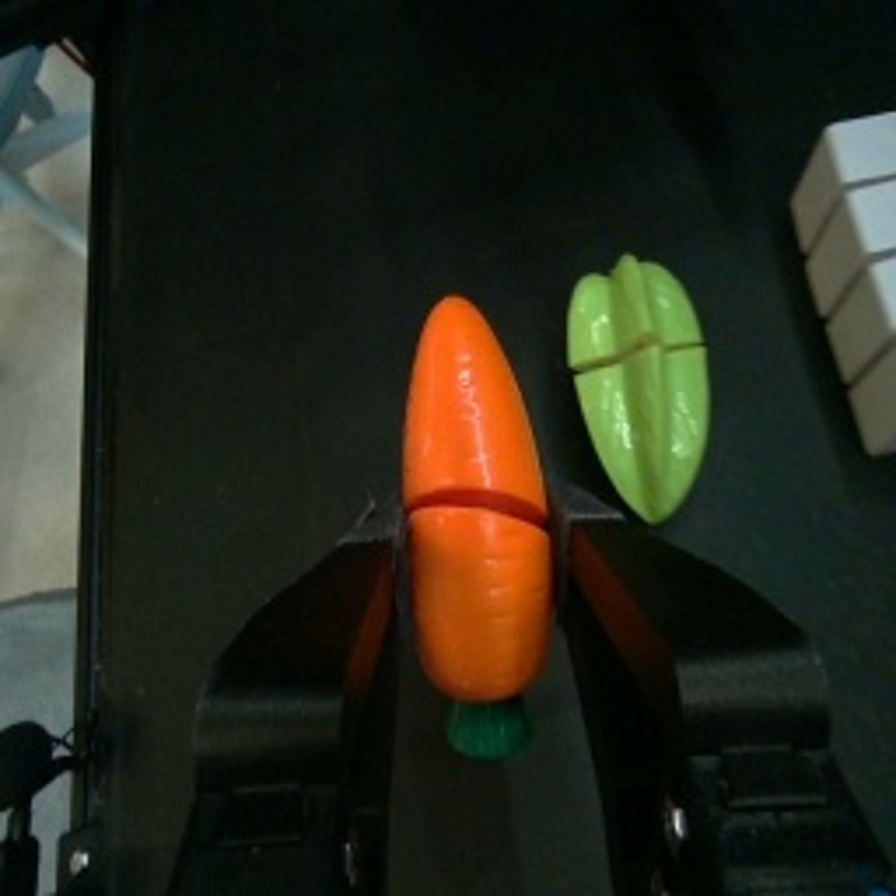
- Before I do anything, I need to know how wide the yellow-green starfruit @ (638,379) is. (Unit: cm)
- Approximately 5.1 cm.
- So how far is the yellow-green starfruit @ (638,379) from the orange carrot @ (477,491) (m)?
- ~0.107 m
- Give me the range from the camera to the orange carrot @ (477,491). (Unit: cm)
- The orange carrot @ (477,491) sits about 12.2 cm away.
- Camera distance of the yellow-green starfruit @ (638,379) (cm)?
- About 20.4 cm.
